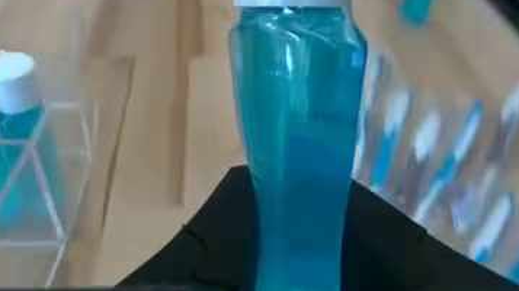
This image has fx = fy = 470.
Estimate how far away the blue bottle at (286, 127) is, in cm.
9.1
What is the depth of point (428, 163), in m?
0.324
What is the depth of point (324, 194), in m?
0.089
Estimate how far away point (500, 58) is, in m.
0.446
